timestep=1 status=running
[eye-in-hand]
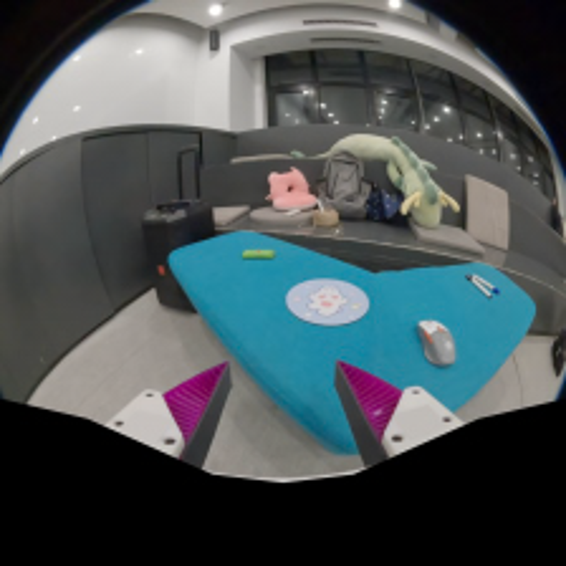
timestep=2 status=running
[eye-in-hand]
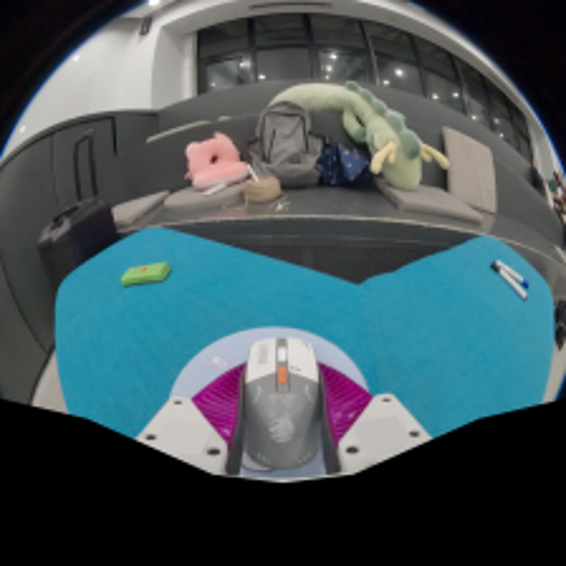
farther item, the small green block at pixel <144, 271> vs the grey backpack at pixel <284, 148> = The grey backpack.
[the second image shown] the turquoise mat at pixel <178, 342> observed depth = 25.7 cm.
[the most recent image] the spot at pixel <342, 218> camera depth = 61.1 cm.
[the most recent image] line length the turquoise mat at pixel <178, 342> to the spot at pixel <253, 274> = 17.9 cm.
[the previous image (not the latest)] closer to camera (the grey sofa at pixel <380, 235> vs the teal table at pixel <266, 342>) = The teal table.
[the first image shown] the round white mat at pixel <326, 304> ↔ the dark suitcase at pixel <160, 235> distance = 83.6 cm.
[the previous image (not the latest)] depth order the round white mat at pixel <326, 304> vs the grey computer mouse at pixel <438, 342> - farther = The round white mat.
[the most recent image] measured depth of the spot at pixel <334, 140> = 92.0 cm.
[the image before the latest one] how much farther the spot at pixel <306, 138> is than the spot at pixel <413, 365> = 142.4 cm.
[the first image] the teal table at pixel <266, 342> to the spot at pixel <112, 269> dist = 120.0 cm.
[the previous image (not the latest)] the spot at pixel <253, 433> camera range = 60.5 cm.
